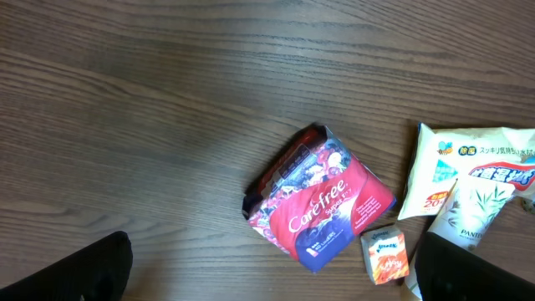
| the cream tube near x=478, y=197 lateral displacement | right: 256 millimetres |
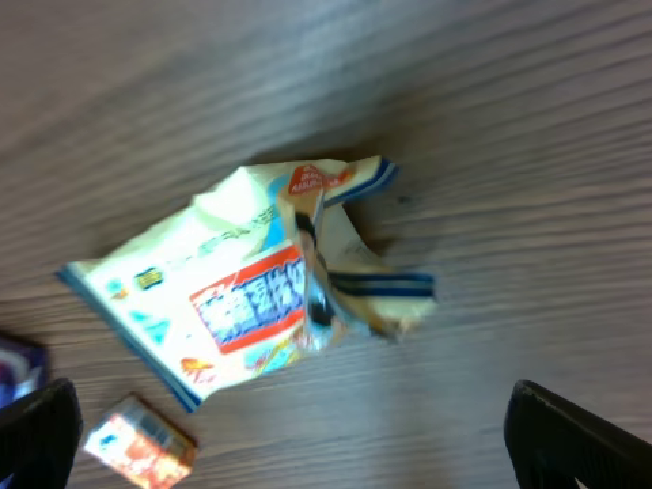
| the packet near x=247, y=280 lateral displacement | left: 25 millimetres |
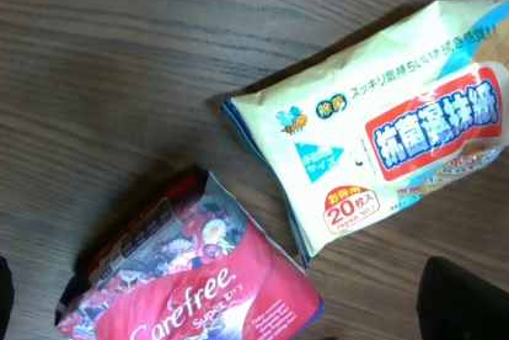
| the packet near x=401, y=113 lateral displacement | right: 119 millimetres |
